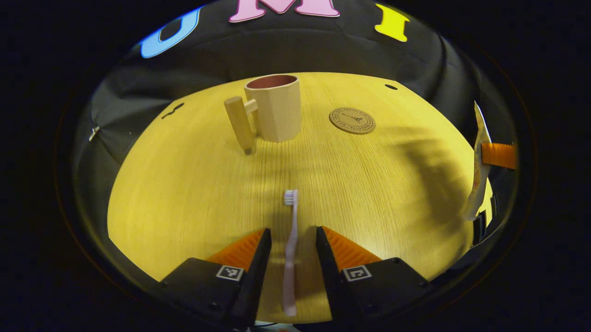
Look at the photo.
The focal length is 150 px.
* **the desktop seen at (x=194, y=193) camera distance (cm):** 17.9
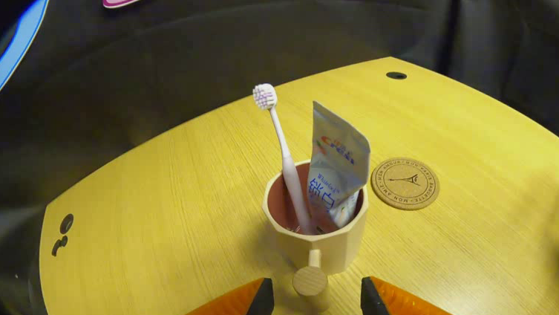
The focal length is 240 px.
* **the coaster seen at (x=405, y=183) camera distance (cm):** 27.3
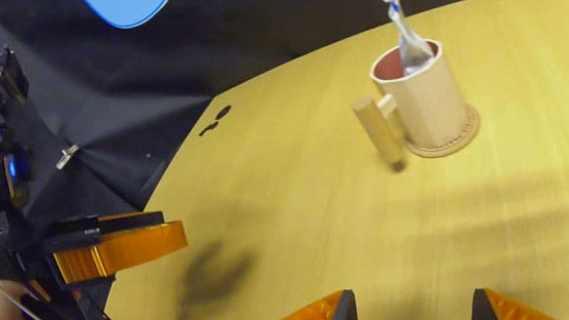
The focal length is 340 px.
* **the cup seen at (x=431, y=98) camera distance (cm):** 27.7
